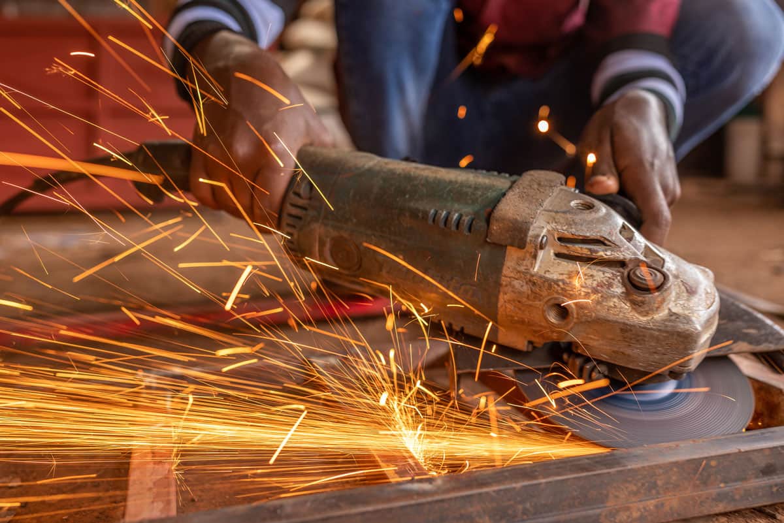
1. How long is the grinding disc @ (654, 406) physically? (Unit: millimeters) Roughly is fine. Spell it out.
one hundred sixty-nine millimetres
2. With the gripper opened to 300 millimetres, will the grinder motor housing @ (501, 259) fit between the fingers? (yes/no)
yes
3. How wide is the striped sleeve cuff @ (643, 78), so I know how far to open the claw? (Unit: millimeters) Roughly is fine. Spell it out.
ninety millimetres
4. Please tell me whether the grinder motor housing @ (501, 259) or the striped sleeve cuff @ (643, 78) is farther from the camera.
the striped sleeve cuff
